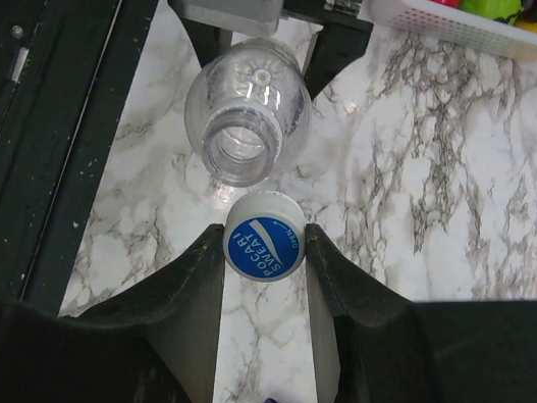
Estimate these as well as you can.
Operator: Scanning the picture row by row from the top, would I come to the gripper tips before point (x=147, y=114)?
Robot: No.
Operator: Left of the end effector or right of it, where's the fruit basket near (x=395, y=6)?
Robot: Hmm, right.
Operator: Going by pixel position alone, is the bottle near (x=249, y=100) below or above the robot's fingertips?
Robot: In the 2D image, the bottle near (x=249, y=100) is above the robot's fingertips.
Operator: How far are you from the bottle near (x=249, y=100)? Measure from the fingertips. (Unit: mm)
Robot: approx 51 mm
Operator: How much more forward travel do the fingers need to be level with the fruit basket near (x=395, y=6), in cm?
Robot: 36.5 cm in the pointing direction.
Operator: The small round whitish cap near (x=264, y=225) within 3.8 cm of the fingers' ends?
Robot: yes
